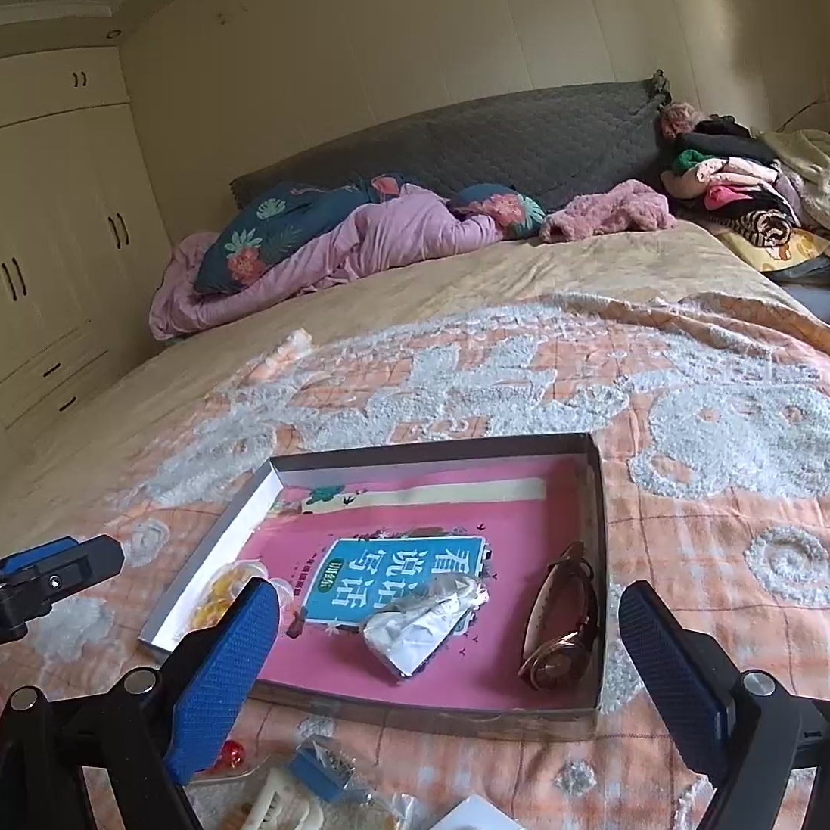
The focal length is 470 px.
(1) what is distance of the blue clip to the camera
(in cm) Tell me briefly.
Solution: It's about 17.8 cm away.
(2) How wide does the crumpled silver bag measure? (in cm) Tell me briefly.
Solution: 3.3 cm wide.
